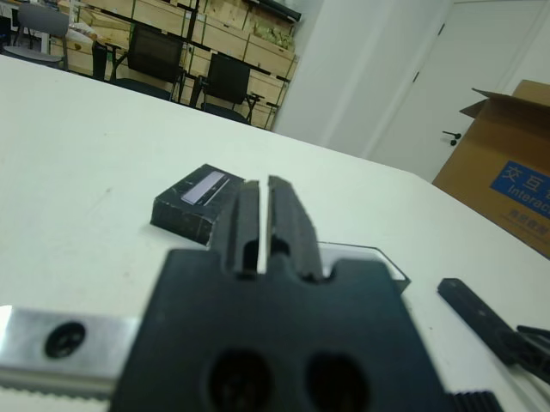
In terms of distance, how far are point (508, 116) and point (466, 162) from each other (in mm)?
216

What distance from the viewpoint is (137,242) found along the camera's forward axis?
5.85 inches

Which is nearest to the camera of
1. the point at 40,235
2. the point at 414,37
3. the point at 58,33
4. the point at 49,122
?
the point at 40,235

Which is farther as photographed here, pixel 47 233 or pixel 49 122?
pixel 49 122

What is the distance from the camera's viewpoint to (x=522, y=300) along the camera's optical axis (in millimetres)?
259

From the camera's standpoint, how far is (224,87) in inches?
55.30

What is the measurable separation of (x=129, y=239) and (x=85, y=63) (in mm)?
1487

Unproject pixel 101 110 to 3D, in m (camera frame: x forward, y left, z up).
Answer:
(0.323, 0.202, 0.124)

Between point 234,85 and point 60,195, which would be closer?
point 60,195

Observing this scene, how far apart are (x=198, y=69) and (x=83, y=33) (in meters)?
0.53

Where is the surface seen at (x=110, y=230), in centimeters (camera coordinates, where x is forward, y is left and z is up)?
(15.0, 8.9, -1.4)

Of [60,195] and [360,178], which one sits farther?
[360,178]

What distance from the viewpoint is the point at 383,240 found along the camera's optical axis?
0.865 ft

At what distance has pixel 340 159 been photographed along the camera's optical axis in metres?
0.51

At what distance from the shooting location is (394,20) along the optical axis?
154.8 cm

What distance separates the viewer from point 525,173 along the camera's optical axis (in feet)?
2.83

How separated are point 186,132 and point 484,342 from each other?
1.227ft

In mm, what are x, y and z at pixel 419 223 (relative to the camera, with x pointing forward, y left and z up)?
(347, -219, -22)

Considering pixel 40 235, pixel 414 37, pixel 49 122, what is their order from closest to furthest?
pixel 40 235
pixel 49 122
pixel 414 37

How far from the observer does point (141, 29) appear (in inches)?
46.84

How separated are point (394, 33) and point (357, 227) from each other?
187.4 cm

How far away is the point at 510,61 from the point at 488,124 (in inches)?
14.08

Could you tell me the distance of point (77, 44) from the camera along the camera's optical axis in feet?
3.80
